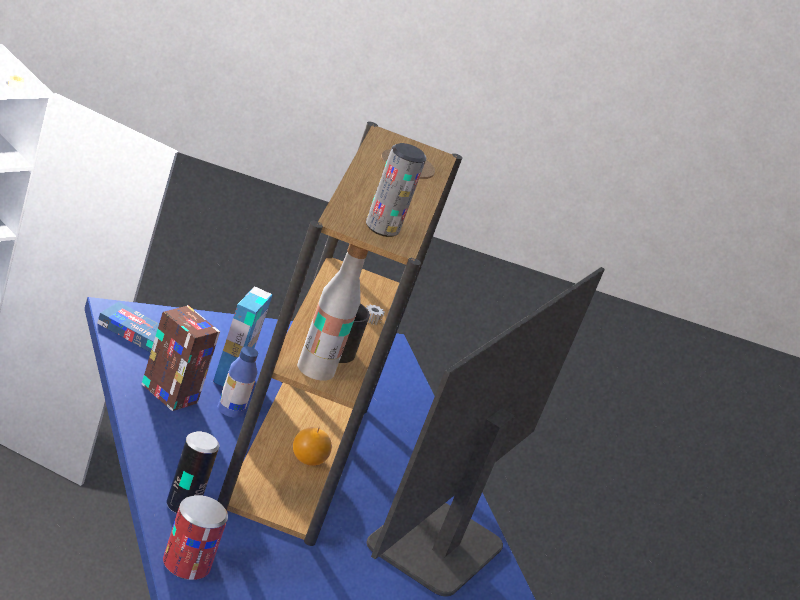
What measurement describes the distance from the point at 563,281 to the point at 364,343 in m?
3.165

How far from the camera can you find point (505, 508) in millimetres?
4475

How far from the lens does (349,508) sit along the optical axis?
2767mm

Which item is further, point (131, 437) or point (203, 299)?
point (203, 299)

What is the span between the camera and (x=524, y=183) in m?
5.646

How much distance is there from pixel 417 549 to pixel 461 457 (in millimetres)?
214

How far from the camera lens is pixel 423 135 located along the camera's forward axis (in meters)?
5.593

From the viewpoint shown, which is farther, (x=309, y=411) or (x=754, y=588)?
(x=754, y=588)

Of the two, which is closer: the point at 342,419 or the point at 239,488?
the point at 239,488

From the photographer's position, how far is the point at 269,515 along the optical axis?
266.3 cm

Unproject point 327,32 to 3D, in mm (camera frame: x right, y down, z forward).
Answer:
(-239, -883, 5449)

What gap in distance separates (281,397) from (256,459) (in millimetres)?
210

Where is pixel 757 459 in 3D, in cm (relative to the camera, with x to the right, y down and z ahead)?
(111.5, 49.7, 514.8)

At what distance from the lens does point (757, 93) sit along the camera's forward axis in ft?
17.817

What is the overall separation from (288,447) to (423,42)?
283.3 centimetres

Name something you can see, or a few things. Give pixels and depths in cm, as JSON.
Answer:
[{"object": "monitor", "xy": [475, 444], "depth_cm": 262.5}, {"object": "can", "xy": [195, 537], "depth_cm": 243.8}]

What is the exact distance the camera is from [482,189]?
5.668 m

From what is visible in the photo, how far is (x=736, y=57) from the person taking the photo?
5.379 m
